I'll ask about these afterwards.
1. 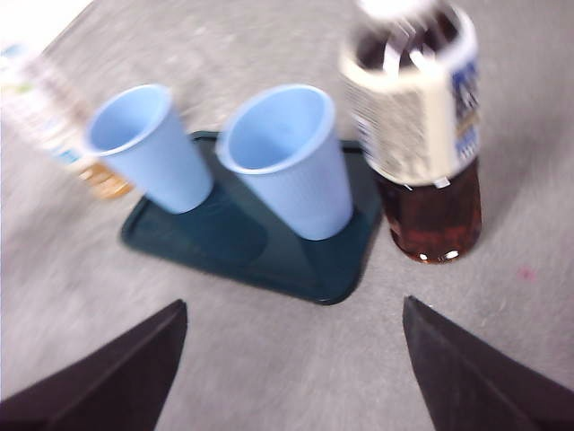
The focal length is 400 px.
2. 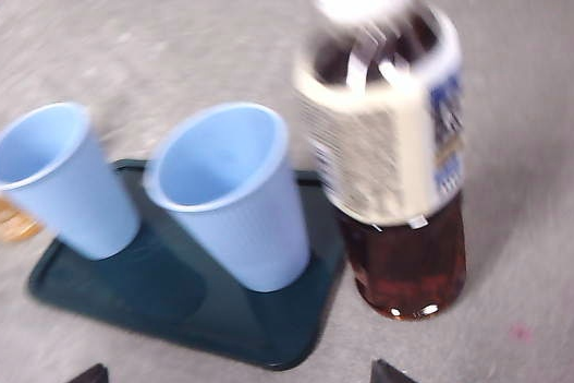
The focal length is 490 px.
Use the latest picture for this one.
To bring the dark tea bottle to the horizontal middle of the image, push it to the left.
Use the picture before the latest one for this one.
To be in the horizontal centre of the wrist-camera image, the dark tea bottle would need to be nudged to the left.
